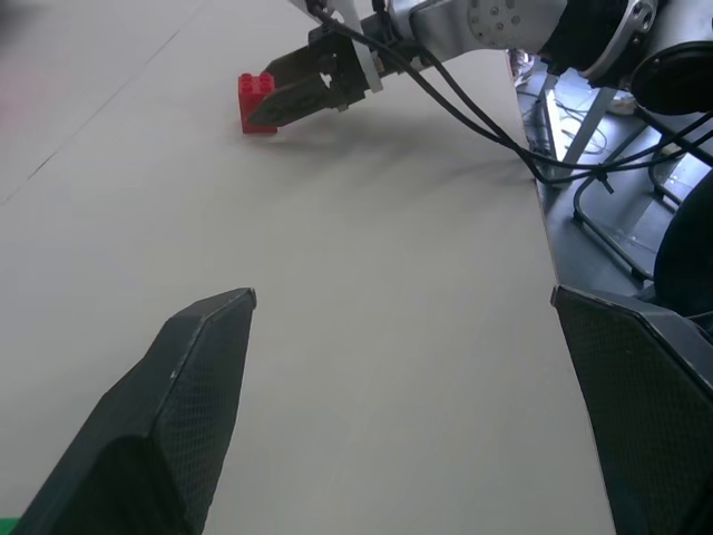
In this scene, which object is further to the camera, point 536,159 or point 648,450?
point 536,159

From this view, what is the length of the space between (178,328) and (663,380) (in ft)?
0.25

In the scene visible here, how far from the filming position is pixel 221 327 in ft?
0.26

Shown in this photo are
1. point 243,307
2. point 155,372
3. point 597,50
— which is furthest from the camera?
point 597,50

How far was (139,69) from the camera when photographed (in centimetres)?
42.3

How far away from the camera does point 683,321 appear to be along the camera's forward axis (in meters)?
0.07

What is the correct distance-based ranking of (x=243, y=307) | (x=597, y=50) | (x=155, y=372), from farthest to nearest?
(x=597, y=50), (x=243, y=307), (x=155, y=372)

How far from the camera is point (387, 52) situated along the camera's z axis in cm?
30.9

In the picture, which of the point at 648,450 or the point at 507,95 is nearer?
the point at 648,450

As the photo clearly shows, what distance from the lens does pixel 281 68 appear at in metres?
0.34

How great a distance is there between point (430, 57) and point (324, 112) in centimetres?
10.2

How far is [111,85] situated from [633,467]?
1.560ft

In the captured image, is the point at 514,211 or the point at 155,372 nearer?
the point at 155,372

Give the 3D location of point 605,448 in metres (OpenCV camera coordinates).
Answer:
(0.045, 0.032, 0.078)

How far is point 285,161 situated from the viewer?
0.34m

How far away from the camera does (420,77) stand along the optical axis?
1.084 ft

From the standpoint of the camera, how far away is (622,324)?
7.6 cm

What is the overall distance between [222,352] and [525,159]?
1.072ft

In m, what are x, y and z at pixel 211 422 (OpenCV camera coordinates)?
(-0.024, 0.025, 0.072)

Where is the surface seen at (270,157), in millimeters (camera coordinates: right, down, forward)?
(-67, -86, 340)

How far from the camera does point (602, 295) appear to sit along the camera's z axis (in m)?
0.09

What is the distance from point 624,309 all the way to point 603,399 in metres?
0.02
